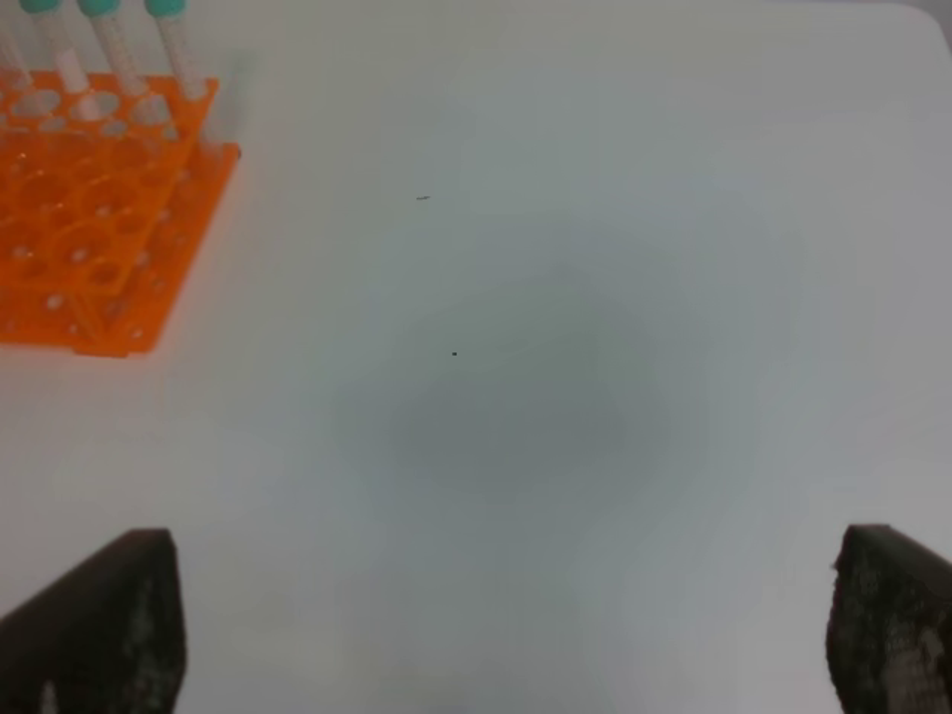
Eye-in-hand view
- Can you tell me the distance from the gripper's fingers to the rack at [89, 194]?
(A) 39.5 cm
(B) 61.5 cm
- (A)
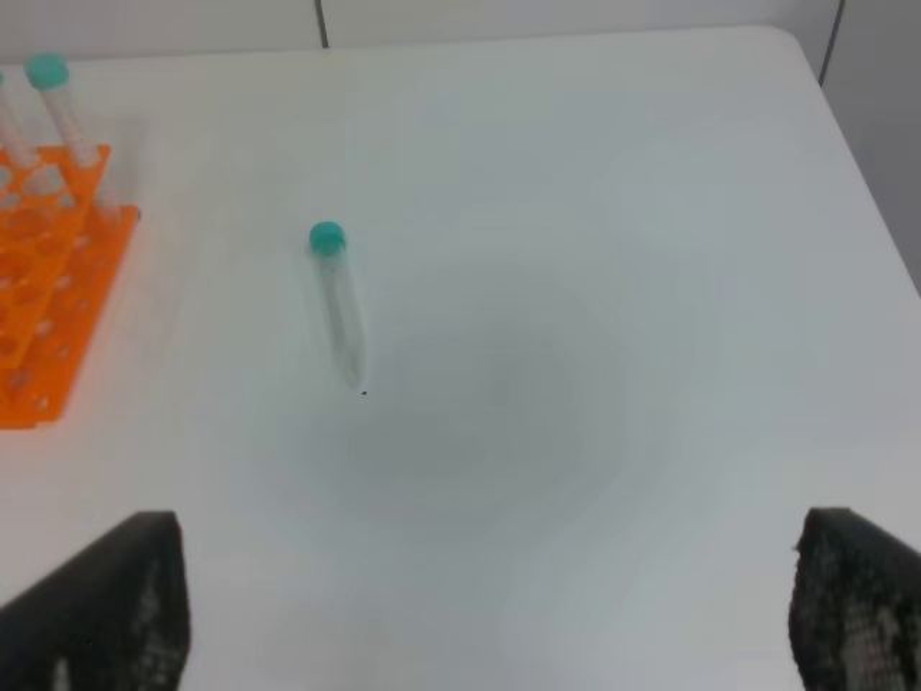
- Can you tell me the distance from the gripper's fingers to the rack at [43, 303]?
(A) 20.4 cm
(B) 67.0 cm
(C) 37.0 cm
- (C)
